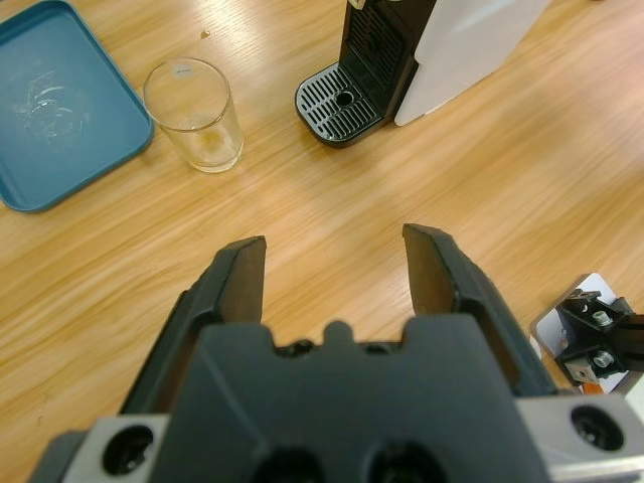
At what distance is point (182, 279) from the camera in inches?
11.96

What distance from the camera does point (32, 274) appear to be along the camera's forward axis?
29.0 cm

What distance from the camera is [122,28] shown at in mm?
344

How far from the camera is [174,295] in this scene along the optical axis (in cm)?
30.0

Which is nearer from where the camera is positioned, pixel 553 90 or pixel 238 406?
pixel 238 406

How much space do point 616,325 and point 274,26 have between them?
0.508 m

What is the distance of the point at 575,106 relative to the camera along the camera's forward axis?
39.0 cm

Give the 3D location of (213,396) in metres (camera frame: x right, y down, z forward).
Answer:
(-0.018, 0.022, 0.048)

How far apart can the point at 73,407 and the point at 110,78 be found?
1.138ft

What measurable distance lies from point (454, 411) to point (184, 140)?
0.287m

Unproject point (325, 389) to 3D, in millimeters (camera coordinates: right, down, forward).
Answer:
(-1, 21, 48)

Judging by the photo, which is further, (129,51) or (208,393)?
(129,51)

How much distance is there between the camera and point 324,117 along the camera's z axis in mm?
327

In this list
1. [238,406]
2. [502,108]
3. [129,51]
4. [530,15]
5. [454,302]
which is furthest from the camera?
[502,108]

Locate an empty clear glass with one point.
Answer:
(194, 114)

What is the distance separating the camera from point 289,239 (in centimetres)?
32.2

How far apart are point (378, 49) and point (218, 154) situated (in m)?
0.178

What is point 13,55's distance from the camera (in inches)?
12.77
